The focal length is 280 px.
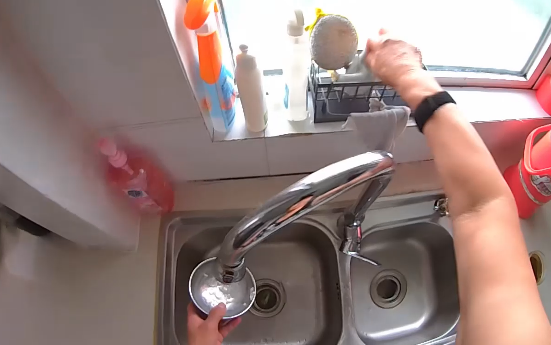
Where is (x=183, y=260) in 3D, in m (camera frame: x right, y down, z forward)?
(-0.213, 0.211, 0.624)

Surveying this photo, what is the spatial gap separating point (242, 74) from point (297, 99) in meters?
0.108

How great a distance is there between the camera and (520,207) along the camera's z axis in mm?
626

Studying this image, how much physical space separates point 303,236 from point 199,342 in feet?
1.534

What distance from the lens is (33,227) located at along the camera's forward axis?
0.589 metres

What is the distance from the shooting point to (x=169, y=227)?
637 millimetres

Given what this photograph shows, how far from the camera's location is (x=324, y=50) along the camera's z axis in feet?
1.546

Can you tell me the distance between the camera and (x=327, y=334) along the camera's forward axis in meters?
0.640

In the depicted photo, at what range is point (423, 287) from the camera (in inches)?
27.60

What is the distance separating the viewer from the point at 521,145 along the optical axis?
1.863 ft

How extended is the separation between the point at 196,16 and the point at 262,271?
67.2 centimetres

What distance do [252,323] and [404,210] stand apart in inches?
19.88

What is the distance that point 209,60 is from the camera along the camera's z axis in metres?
0.401

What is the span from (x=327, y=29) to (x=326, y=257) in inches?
21.77

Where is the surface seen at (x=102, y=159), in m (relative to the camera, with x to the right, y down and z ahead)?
(-0.346, -0.020, 0.493)

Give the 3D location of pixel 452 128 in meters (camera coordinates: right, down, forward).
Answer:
(0.207, -0.046, 0.282)

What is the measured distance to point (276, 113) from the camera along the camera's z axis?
570 mm

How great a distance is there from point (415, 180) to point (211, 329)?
1.884 ft
